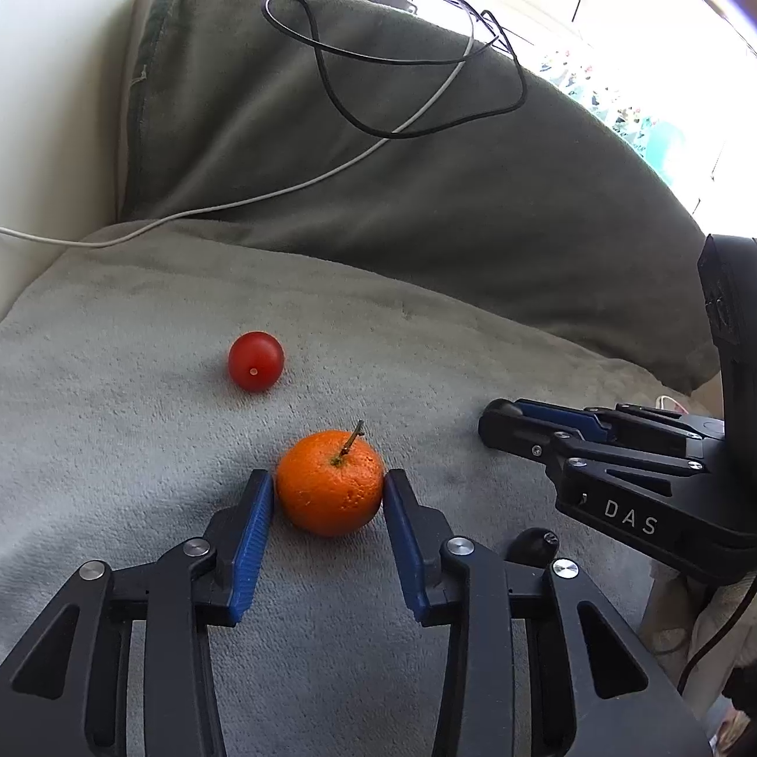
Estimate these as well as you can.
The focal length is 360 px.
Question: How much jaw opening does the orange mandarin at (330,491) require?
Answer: 3.7 centimetres

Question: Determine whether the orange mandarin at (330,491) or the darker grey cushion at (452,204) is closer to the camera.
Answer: the orange mandarin

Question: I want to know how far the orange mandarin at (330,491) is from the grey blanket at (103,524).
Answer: 7.9 centimetres

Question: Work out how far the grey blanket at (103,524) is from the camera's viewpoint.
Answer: 9.7 centimetres

